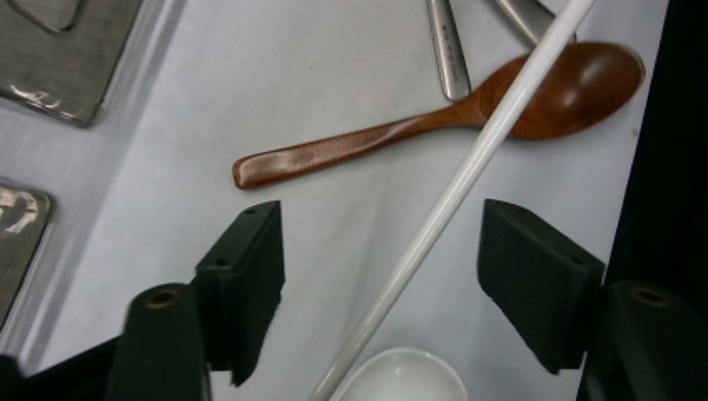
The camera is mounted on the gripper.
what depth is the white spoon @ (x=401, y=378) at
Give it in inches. 5.9 in
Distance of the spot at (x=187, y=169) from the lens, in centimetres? 18.3 cm
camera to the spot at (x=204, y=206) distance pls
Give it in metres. 0.179 m
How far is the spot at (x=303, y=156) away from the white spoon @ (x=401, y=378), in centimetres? 10.7 cm
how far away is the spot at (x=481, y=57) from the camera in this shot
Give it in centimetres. 17.5 cm
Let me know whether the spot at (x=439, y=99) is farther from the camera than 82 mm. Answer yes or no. yes
